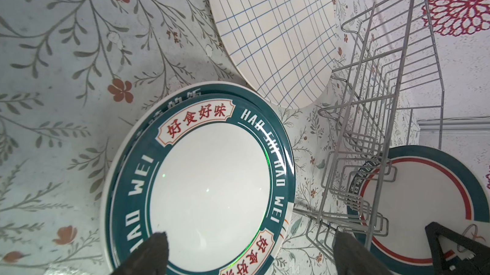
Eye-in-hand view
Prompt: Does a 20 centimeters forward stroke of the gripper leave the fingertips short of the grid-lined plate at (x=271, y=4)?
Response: yes

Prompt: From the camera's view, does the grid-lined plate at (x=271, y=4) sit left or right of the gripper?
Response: right

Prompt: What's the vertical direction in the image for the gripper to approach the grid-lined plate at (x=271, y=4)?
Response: up

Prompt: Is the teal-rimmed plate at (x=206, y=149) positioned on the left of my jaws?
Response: yes

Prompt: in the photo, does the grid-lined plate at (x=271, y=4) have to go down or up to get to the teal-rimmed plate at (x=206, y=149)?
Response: down

